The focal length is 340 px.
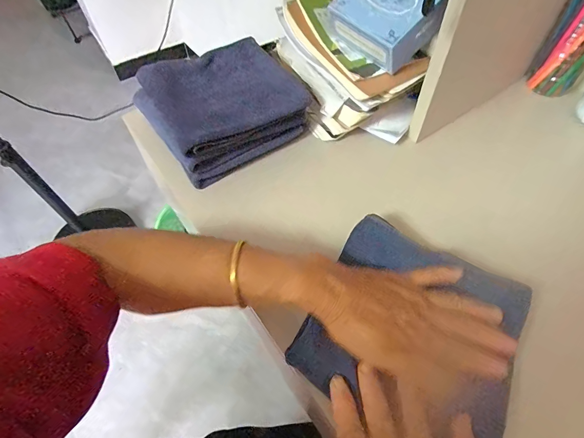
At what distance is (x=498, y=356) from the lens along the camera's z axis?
0.273 metres

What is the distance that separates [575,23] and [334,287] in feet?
1.583

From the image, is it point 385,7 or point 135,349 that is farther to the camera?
point 135,349

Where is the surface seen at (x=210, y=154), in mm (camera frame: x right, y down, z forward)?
(-96, -75, 399)

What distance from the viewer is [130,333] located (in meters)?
0.954

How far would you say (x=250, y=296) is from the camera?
0.277 meters

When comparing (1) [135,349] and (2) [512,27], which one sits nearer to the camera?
(2) [512,27]

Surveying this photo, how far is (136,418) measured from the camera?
0.943 m

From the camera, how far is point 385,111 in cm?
47.1

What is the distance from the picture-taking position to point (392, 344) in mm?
269

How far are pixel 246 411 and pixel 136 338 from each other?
1.201 ft

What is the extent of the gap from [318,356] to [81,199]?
1587mm

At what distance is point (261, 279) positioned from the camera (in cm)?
27.6

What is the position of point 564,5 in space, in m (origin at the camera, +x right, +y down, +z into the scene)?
(0.359, -0.281, 0.450)

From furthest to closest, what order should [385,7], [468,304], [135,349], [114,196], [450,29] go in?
[114,196], [135,349], [385,7], [450,29], [468,304]

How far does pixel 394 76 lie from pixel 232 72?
208mm

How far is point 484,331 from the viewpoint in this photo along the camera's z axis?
0.924 ft

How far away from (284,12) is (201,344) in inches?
35.01

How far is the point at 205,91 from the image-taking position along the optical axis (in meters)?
0.433

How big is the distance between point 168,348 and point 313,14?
929mm

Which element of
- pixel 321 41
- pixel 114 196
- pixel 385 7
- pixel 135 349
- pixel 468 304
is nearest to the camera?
pixel 468 304

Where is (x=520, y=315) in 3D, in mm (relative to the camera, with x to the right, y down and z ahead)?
(200, 84, 300)

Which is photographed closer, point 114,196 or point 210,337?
point 210,337
